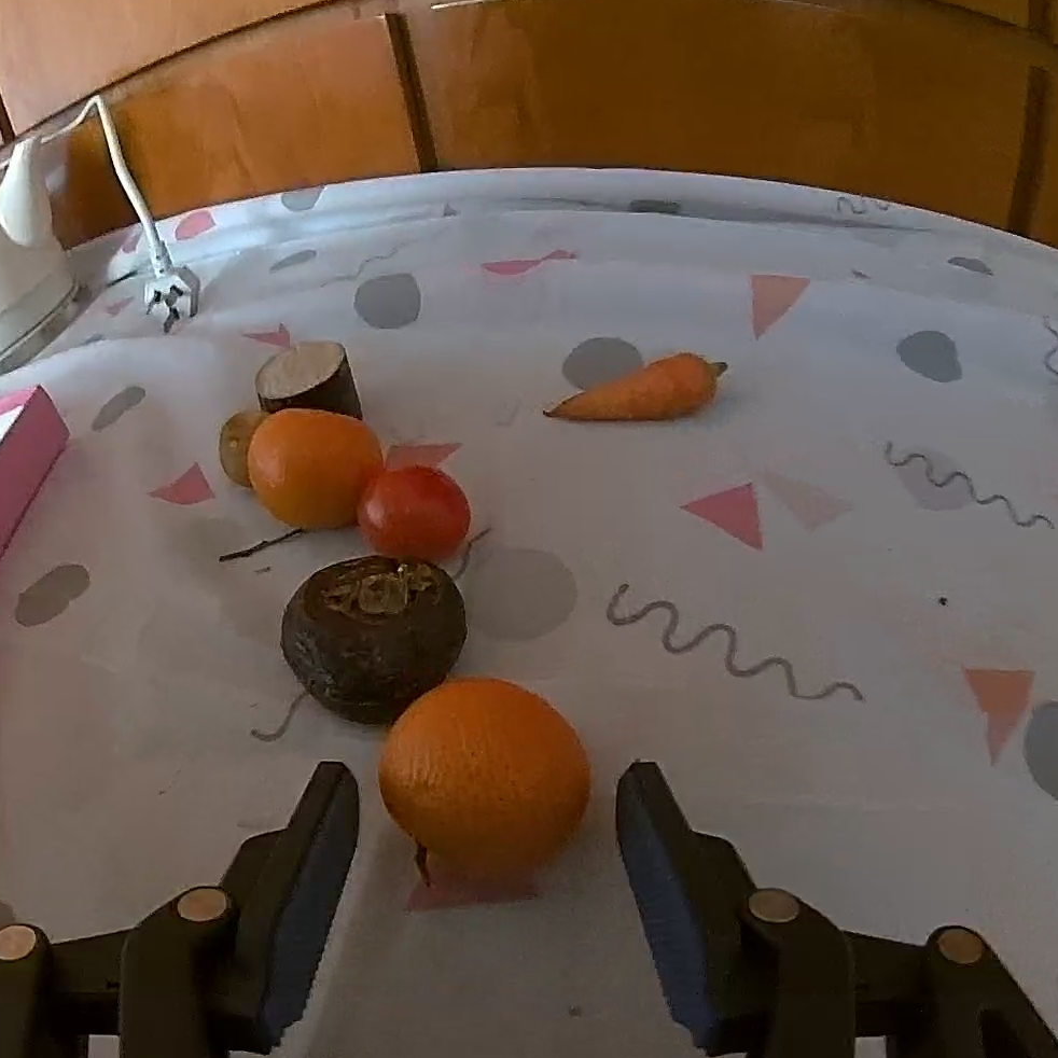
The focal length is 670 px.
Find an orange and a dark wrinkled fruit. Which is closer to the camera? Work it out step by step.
Orange: at (485, 774), depth ~ 10.9 cm
Dark wrinkled fruit: at (371, 632), depth ~ 14.5 cm
Depths: 10.9 < 14.5
Closer: orange
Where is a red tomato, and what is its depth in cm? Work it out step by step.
Location: (413, 512)
Edges: (359, 505), (469, 518)
Size in the image = sqrt((469 - 359)**2 + (518 - 505)**2) = 111 px
True size ~ 3.0 cm
Distance from the camera = focal length * true size / size in the image = 670 * 3.0 / 111 = 18.1 cm
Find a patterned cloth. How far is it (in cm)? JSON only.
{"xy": [982, 613], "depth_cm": 14.9}
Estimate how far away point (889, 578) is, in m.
0.162
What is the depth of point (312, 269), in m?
0.338
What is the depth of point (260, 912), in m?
0.074
